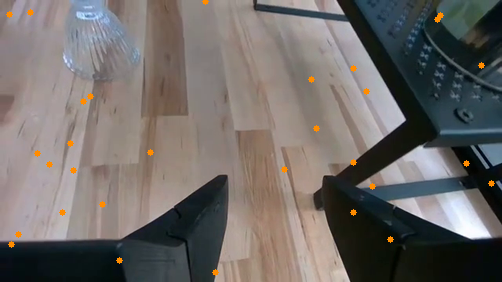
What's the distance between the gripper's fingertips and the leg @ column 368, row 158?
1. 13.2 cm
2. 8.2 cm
2
